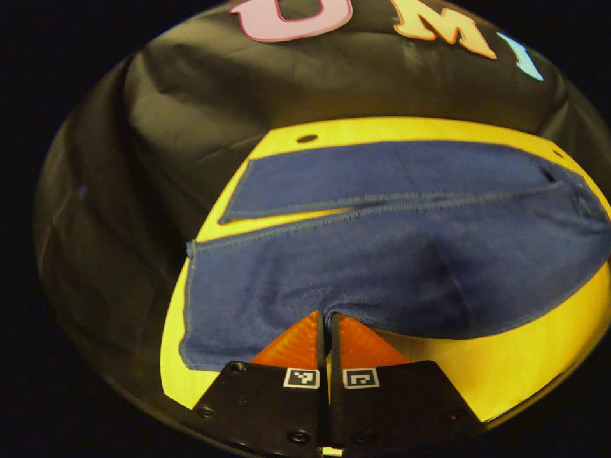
Which is the closer of the two, the point at (230, 250) or the point at (244, 173)?
a. the point at (244, 173) b. the point at (230, 250)
b.

Which is the closer of the two, the point at (186, 335) or the point at (403, 143)?
a. the point at (403, 143) b. the point at (186, 335)
b.

Which is the closer of the two, the point at (196, 255) or the point at (356, 355)?
a. the point at (196, 255) b. the point at (356, 355)
b.

